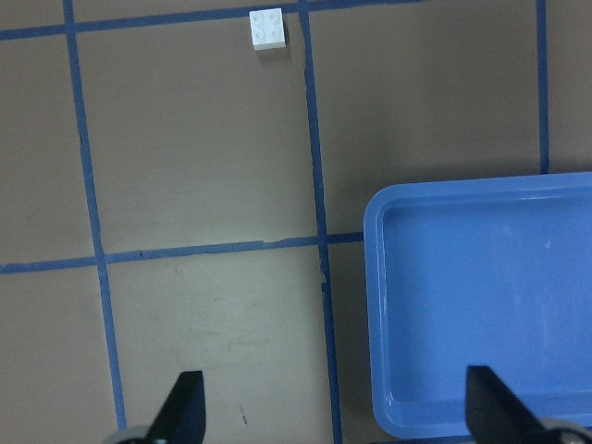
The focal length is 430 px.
In the gripper's own coordinates, how far up or down is the white block from its approach axis, in inches? up 8.8
